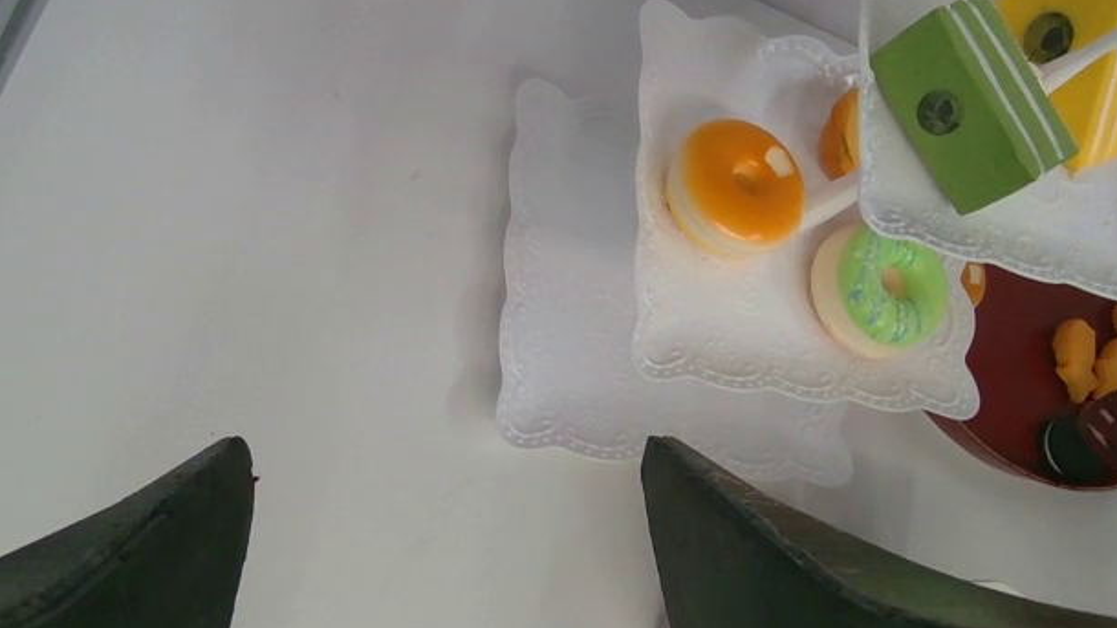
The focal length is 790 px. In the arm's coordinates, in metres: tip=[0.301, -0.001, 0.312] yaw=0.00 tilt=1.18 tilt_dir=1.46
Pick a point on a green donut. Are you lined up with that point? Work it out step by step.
Green donut: pixel (896, 321)
Where the gripper would land if lowered vertically: (308, 540)
Gap right in the image ≈ 0.259 m
Gap up in the image ≈ 0.096 m
Image right, in the arm's axes = (cos(yaw), sin(yaw)) = (cos(0.00), sin(0.00)) = (1.000, 0.000)
Image up, in the arm's axes = (-sin(yaw), cos(yaw)) = (0.000, 1.000)
Move = gap right × image right + gap up × image up = 0.259 × (1.000, 0.000) + 0.096 × (0.000, 1.000) = (0.259, 0.096) m
Goal = tip + move = (0.301, -0.001) + (0.259, 0.096) = (0.560, 0.095) m
Distance to move = √(0.259² + 0.096²) = 0.276 m
Lined up (within 0.02 m)? 0.276 ≥ 0.02, so no
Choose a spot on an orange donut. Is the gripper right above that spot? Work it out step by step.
Orange donut: pixel (735, 178)
Where the gripper would land if lowered vertically: (308, 540)
Gap right in the image ≈ 0.175 m
Gap up in the image ≈ 0.158 m
Image right, in the arm's axes = (cos(yaw), sin(yaw)) = (cos(0.00), sin(0.00)) = (1.000, 0.000)
Image up, in the arm's axes = (-sin(yaw), cos(yaw)) = (0.000, 1.000)
Move = gap right × image right + gap up × image up = 0.175 × (1.000, 0.000) + 0.158 × (0.000, 1.000) = (0.175, 0.158) m
Goal = tip + move = (0.301, -0.001) + (0.175, 0.158) = (0.476, 0.157) m
Distance to move = √(0.175² + 0.158²) = 0.236 m
Lined up (within 0.02 m)? 0.236 ≥ 0.02, so no
